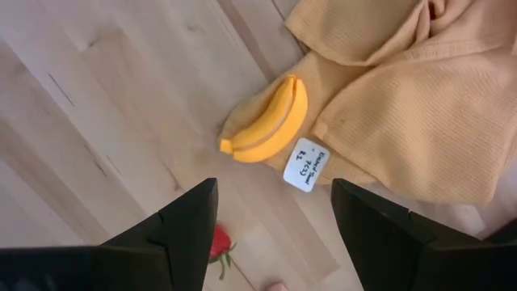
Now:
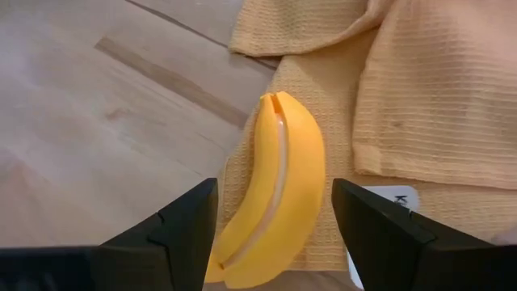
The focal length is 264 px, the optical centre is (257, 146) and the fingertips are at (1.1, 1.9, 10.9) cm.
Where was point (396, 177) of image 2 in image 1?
[326, 144]
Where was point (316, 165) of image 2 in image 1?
[296, 125]
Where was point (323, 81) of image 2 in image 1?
[324, 79]
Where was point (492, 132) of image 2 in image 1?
[375, 145]
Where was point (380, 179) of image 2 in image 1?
[319, 141]
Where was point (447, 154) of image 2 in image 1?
[352, 145]
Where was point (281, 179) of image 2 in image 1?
[279, 123]
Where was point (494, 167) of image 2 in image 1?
[365, 159]
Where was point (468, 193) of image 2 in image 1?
[349, 164]
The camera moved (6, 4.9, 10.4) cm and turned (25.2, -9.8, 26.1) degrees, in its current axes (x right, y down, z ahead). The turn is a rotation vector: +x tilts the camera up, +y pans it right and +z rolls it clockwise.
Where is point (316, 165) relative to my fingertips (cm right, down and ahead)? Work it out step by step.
Same point in image 1: (296, 125)
Lens distortion: small
Without the rotation = (296, 125) rotated by (-25.2, 9.8, -26.1) degrees = (359, 215)
Shift in y = 215 - 165 = 50 px
Pixels from centre = 215 - 146 = 69 px
Depth = (focal length × move down - pixels from centre × move ahead) / shift = (264 × 4.9 - 69 × 10.4) / 50 = (1293.6 - 717.6) / 50 = 576 / 50 = 11.5 cm
Right of the camera = (x - centre x) × depth / focal length = (316 - 257) × 11.5 / 264 = 2.6 cm
Down from the camera = (y - centre y) × depth / focal length = (165 - 146) × 11.5 / 264 = 0.8 cm
From the fingertips = (right, down, depth) - fingertips = (2.6, 0.8, 11.5) - (1.1, 1.9, 10.9) = (1.5, -1.1, 0.6) cm
Between the fingers? maybe
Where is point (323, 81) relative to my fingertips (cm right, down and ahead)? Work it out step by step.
Same point in image 1: (324, 79)
Lens distortion: small
Without the rotation = (324, 79) rotated by (-25.2, 9.8, -26.1) degrees = (359, 159)
Shift in y = 159 - 81 = 78 px
Pixels from centre = 159 - 146 = 13 px
Depth = (focal length × move down - pixels from centre × move ahead) / shift = (264 × 4.9 - 13 × 10.4) / 78 = (1293.6 - 135.2) / 78 = 1158.4 / 78 = 14.9 cm
Right of the camera = (x - centre x) × depth / focal length = (323 - 257) × 14.9 / 264 = 3.7 cm
Down from the camera = (y - centre y) × depth / focal length = (81 - 146) × 14.9 / 264 = -3.7 cm
From the fingertips = (right, down, depth) - fingertips = (3.7, -3.7, 14.9) - (1.1, 1.9, 10.9) = (2.6, -5.6, 4.0) cm
Between the fingers? no
